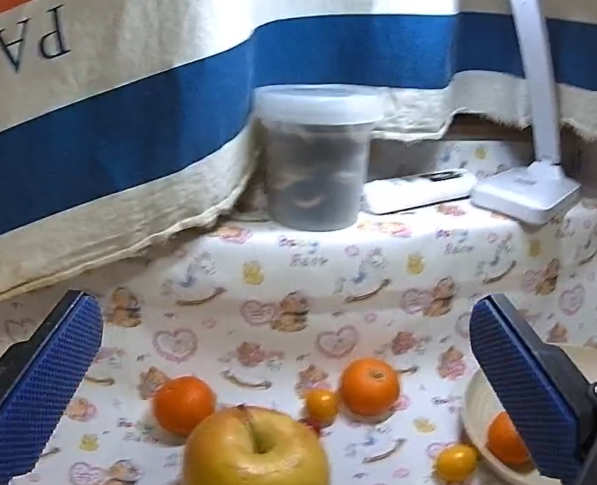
The estimated depth of the spot at (470, 394) from the camera is 333 millimeters.
Seen from the camera, the spot at (151, 55) lies at a depth of 244 millimeters.
From where the picture was taken, the spot at (299, 381) is about 368 millimeters away.
The depth at the spot at (297, 375) is 368 millimeters.
The spot at (346, 284) is at a depth of 348 millimeters.
From where the picture was taken, the spot at (341, 333) is about 363 millimeters away.
The photo places the spot at (177, 77) at a depth of 253 millimeters.
